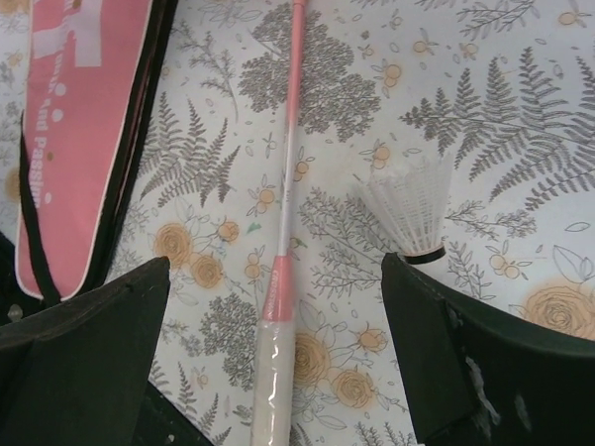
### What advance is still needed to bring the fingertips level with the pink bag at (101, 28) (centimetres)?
28.0 centimetres

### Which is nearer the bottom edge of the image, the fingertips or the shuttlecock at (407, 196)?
The fingertips

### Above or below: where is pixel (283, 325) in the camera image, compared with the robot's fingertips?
Below

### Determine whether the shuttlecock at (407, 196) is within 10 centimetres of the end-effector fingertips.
No

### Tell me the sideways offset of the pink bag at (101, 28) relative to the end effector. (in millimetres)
Left 164 millimetres

